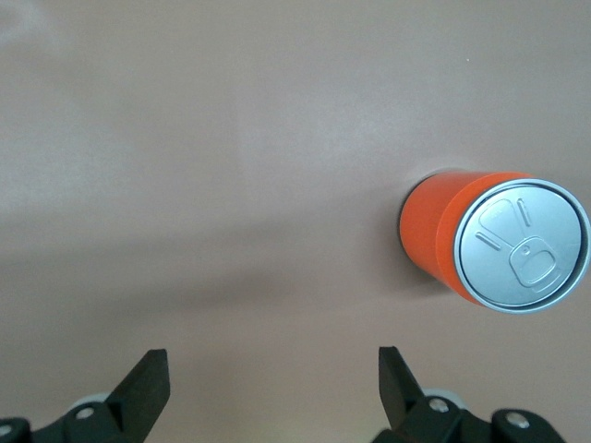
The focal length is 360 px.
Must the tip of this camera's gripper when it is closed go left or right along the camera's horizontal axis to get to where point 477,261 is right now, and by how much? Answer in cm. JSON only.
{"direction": "right", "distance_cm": 22.6}

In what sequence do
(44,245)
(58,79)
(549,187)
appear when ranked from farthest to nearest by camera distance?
(44,245), (58,79), (549,187)

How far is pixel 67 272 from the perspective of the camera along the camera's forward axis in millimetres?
639

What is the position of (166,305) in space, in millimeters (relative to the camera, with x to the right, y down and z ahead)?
(-238, 149, 647)

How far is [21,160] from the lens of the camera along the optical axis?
609 millimetres

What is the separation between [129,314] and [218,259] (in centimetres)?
19.6

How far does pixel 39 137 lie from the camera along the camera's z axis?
603mm

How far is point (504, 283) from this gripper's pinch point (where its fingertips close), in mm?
373

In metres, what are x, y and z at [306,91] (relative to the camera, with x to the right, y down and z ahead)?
(0.014, -0.216, 0.587)

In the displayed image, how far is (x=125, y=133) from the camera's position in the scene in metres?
0.601

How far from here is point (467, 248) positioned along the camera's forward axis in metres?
0.423

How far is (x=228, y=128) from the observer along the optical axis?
59.8 centimetres

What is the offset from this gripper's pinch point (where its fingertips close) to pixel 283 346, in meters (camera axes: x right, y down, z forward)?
(-0.016, 0.168, 0.493)

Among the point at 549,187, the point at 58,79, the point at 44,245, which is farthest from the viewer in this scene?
the point at 44,245

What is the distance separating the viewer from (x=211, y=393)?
0.672 metres

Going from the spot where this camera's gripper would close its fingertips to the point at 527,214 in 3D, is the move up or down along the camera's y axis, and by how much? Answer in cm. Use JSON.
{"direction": "up", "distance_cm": 7.0}

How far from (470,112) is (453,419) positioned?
1.962ft

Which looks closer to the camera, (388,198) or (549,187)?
(549,187)

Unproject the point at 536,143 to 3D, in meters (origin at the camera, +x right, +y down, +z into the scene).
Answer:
(0.401, -0.134, 0.596)

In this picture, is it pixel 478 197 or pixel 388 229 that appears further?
pixel 388 229

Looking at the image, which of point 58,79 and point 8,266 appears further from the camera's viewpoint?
point 8,266

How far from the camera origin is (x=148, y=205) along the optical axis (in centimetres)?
61.9

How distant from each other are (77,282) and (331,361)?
1.591ft

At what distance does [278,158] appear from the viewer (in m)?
0.605

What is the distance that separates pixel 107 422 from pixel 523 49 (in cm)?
71.7

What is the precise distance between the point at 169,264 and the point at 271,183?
0.234 metres

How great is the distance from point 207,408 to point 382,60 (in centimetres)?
70.0
